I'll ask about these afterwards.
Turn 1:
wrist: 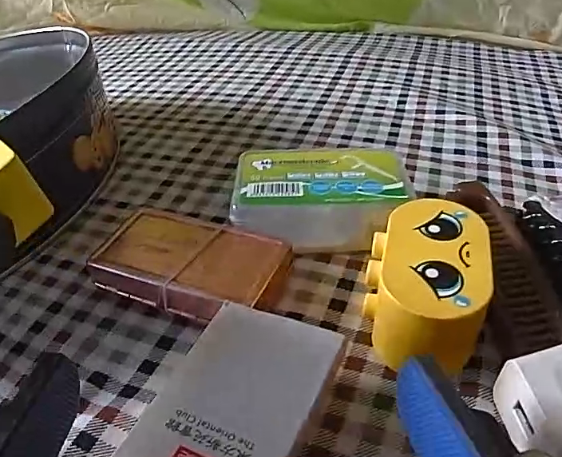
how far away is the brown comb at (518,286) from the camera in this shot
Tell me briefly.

Roughly 6.6 inches from the viewpoint.

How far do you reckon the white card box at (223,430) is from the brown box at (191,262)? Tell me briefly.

It comes to 3.1 inches.

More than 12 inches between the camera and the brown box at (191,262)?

No.

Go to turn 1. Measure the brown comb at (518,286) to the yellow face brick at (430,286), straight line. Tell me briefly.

Somewhere around 1.9 inches.

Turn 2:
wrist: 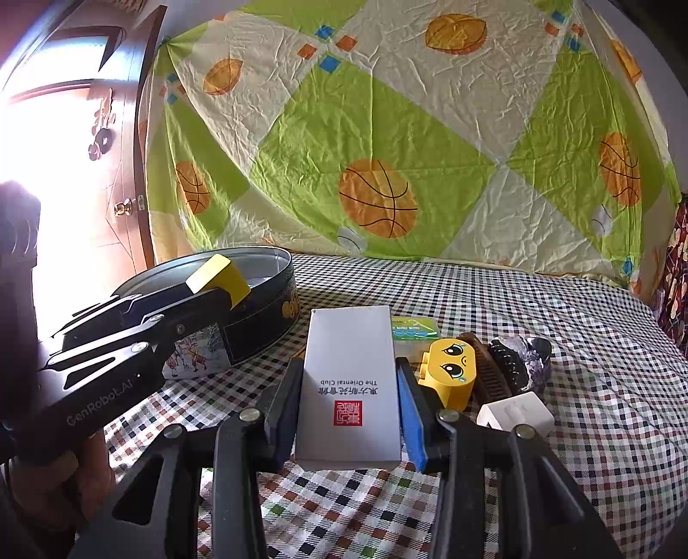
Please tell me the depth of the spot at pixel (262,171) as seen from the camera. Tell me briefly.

Its depth is about 21.0 inches.

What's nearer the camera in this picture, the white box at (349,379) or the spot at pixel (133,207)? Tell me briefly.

the white box at (349,379)

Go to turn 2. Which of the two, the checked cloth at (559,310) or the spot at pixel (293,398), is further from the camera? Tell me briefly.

Looks like the checked cloth at (559,310).

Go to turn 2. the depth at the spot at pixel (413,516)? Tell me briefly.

About 4.0 inches from the camera.

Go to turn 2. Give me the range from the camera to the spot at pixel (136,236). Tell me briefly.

The spot at pixel (136,236) sits about 27.8 inches away.

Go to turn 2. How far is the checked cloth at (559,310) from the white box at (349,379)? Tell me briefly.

14.8 inches or so.

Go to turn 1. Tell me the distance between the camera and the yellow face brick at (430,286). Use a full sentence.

The camera is 5.8 inches from the yellow face brick at (430,286).

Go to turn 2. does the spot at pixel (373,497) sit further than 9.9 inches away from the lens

No.

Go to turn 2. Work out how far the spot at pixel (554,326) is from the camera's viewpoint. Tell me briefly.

Approximately 10.5 inches.

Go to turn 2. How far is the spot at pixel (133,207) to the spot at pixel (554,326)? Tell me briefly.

Roughly 45.4 inches in a straight line.

